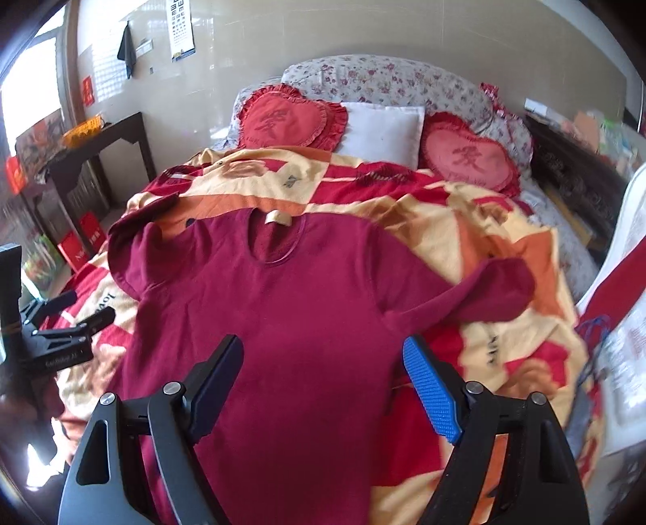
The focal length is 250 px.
How far does the surface at <271, 464> lie from the point of view of this shot?
18.9 centimeters
Which is closer to where the photo was taken from, the surface at <167, 350> or the surface at <247, 110>?
the surface at <167, 350>
Give the 3D distance separating the surface at <271, 464> and the surface at <402, 119>.
95.1 centimeters
Compare the depth of the surface at <473, 100> and the surface at <135, 157>. Which is farther?
the surface at <135, 157>
Need depth of the surface at <402, 119> from the camera.
71.7 centimeters
What depth would a depth sensor at the camera report for the surface at <196, 191>?
48.9 centimeters
Estimate how far the surface at <196, 191> lies from the surface at <247, 110> in the physical scene.
57.7 centimeters
